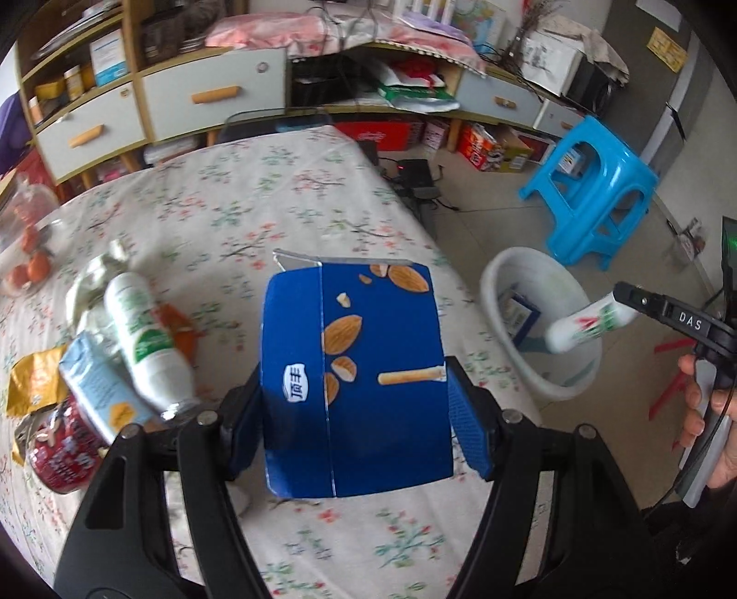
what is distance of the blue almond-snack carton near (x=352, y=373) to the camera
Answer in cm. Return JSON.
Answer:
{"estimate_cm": 10}
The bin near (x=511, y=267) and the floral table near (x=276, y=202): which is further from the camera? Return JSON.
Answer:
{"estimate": "bin"}
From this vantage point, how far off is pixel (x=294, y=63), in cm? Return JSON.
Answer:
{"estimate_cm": 53}
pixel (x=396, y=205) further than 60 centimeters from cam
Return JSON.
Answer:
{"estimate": false}
